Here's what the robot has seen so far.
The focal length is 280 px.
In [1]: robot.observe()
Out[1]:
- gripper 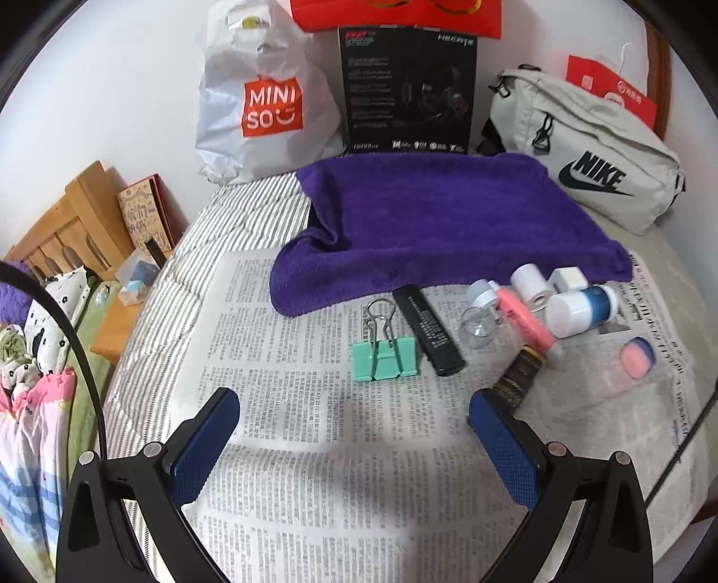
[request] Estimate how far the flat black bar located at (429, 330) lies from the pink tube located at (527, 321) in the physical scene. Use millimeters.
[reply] In the real scene, the pink tube located at (527, 321) and the flat black bar located at (429, 330) are separated by 81 mm, point to point.
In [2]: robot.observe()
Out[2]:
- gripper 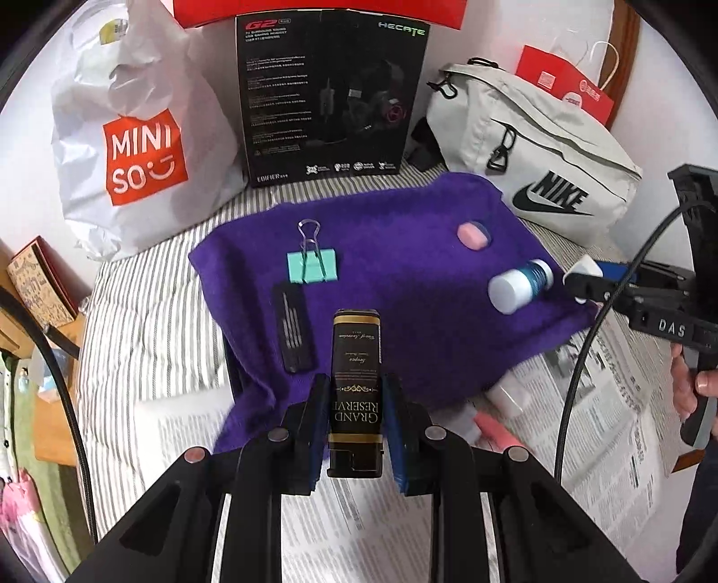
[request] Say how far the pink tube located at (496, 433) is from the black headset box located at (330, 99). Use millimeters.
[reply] Going straight from the pink tube located at (496, 433) to the black headset box located at (330, 99) covers 364 mm.
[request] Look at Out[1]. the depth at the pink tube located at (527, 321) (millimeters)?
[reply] The camera is separated from the pink tube located at (527, 321) by 181 mm.
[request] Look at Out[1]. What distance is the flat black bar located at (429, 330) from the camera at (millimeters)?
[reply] Looking through the camera, the flat black bar located at (429, 330) is about 188 mm away.
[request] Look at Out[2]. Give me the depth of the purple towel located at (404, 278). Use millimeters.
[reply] The distance between the lens and the purple towel located at (404, 278) is 253 mm.
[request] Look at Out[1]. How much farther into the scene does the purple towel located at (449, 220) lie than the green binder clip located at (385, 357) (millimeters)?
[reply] From the camera, the purple towel located at (449, 220) is more distant than the green binder clip located at (385, 357) by 101 mm.
